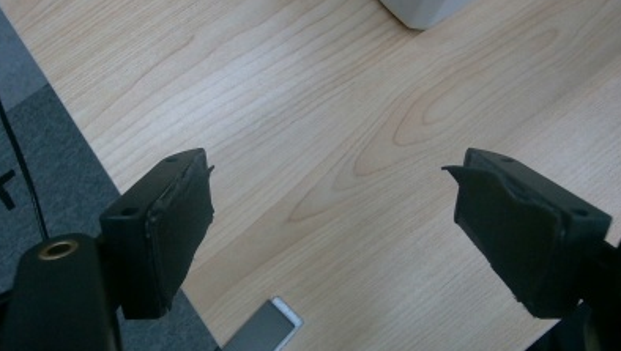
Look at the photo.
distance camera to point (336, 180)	7.9 inches.
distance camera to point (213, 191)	7.9 inches.
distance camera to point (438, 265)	7.6 inches.
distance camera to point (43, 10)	8.7 inches.
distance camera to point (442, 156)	8.0 inches.
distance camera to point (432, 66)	8.4 inches.
